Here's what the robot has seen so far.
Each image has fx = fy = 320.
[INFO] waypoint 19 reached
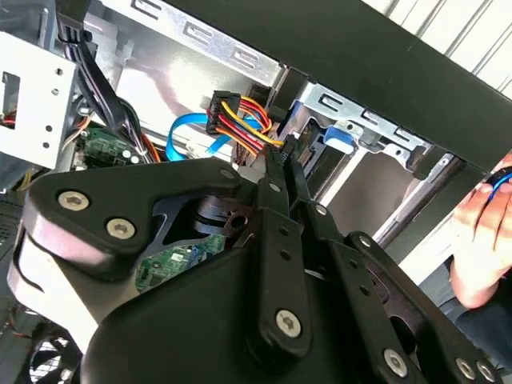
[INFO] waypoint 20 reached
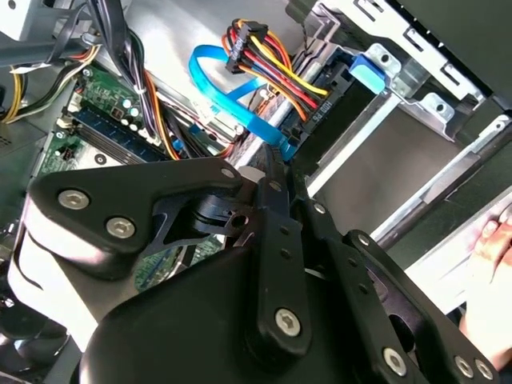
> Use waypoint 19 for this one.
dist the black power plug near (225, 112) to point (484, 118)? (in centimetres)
~13.4 centimetres
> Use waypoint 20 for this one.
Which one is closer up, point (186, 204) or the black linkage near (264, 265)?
The black linkage near (264, 265) is closest.
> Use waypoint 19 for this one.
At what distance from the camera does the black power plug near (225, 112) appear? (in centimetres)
Estimated at 17.4 centimetres.
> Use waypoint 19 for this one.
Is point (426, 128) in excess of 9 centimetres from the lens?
yes
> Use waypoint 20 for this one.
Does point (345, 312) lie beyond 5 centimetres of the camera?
yes
